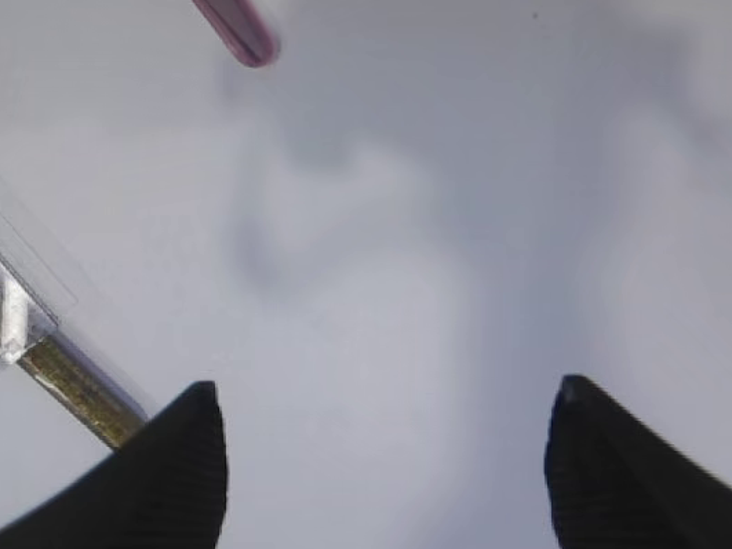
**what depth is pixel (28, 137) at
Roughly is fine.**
26 cm

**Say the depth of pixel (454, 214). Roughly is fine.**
25 cm

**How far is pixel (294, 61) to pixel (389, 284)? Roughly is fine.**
9 cm

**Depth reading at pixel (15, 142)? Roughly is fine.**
26 cm

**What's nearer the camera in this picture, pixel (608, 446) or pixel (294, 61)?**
Pixel (608, 446)

